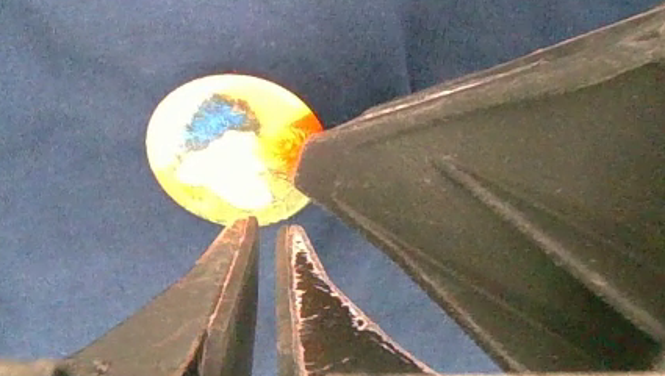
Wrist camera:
- Which one is closer to the lens, pixel <321, 303> or pixel <549, 27>, in this image? Tell me briefly.
- Pixel <321, 303> is closest.
- Who is nearer to the camera, pixel <244, 191> or pixel <390, 122>? Tell me briefly.
- Pixel <390, 122>.
- In this image, which is closer: pixel <232, 347> or pixel <129, 248>? Tell me briefly.
- Pixel <232, 347> is nearer.
- How far from the camera would you say pixel <149, 289> is in millimeters? Tell me briefly.
- 180 millimeters or so.
- How far is pixel <149, 289> located from pixel <129, 248> in millimeters? Tell me briefly.
- I get 13 millimeters.
- need distance pixel <244, 191> to pixel <232, 347>
In millimeters, please. Tell me briefly.
- roughly 62 millimeters
